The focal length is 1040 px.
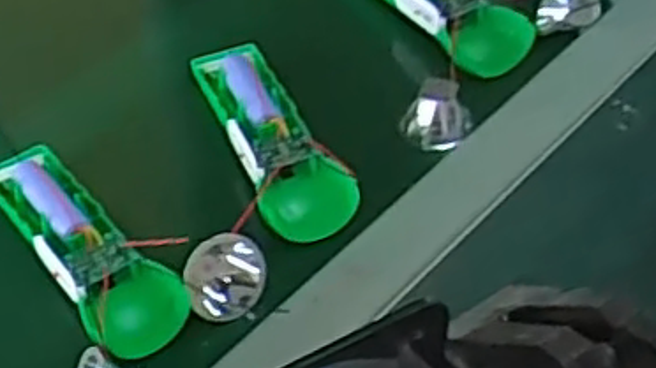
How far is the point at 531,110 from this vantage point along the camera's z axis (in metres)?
0.561

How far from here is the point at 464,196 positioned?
0.526 meters

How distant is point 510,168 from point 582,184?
35 millimetres

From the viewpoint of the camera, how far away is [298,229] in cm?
52.8

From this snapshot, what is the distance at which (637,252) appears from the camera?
51.2cm

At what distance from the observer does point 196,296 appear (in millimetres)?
491

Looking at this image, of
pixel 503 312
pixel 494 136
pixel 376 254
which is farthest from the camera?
pixel 494 136

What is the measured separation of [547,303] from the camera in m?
0.438

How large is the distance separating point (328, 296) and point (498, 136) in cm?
13.4

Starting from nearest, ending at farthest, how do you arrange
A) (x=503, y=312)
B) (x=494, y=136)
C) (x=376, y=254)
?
(x=503, y=312)
(x=376, y=254)
(x=494, y=136)

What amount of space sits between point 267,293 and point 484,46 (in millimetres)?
185

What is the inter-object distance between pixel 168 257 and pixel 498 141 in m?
0.184

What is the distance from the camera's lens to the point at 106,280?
491 mm

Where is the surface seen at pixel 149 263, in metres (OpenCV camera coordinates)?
(-0.088, 0.039, 0.500)

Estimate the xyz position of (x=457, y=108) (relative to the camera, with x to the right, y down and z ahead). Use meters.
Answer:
(0.068, -0.040, 0.569)

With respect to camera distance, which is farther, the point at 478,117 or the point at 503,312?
the point at 478,117

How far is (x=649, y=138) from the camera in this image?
55.8cm

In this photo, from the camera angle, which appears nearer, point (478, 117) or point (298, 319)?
point (298, 319)

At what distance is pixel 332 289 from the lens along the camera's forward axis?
1.616 feet

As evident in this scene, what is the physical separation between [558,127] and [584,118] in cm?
1.4

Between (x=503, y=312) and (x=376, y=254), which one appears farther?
(x=376, y=254)

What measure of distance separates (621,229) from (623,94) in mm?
79

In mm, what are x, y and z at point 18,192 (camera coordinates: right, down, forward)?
(-165, 4, 541)
